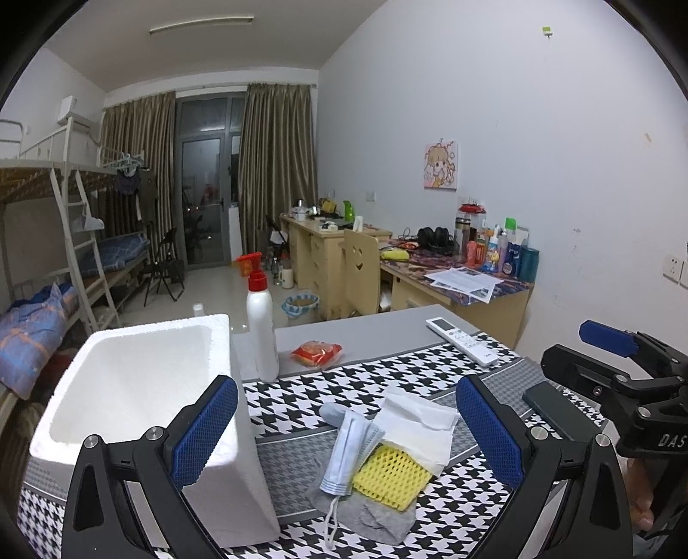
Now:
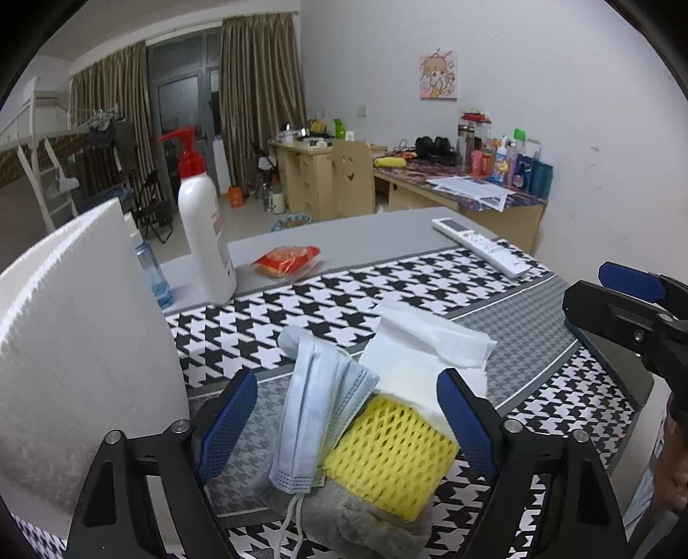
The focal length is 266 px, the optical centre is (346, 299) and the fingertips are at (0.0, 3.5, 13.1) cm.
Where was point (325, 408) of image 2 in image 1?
[357, 446]
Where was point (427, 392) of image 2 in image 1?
[413, 443]
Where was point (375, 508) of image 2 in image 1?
[382, 505]
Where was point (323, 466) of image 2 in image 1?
[352, 481]
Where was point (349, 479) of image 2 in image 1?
[368, 487]
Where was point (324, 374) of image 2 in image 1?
[358, 427]
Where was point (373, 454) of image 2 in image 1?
[380, 475]
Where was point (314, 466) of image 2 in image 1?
[348, 479]
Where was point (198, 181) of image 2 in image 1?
[264, 294]
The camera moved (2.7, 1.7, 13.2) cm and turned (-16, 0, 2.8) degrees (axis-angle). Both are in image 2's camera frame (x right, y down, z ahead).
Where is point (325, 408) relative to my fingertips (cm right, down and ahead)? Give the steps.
In image 1: (357, 446)
Lens distortion: too large to triangulate
Estimated depth ≈ 12.8 cm
Right of the camera ≈ -1.1 cm
Down from the camera ≈ 5.6 cm
From the fingertips = (right, down, depth) - fingertips = (-1.1, 5.6, 12.8) - (0.0, 3.5, 13.1) = (-1.1, 2.1, -0.3) cm
Is that point where the fingertips would close? no
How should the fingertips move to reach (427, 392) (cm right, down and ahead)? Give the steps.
In image 1: (413, 443)
Lens distortion: too large to triangulate
Estimated depth ≈ 17.3 cm
Right of the camera ≈ 5.7 cm
Down from the camera ≈ 6.6 cm
From the fingertips = (right, down, depth) - fingertips = (5.7, 6.6, 17.3) - (0.0, 3.5, 13.1) = (5.7, 3.1, 4.2) cm
Is that point where the fingertips would close? no
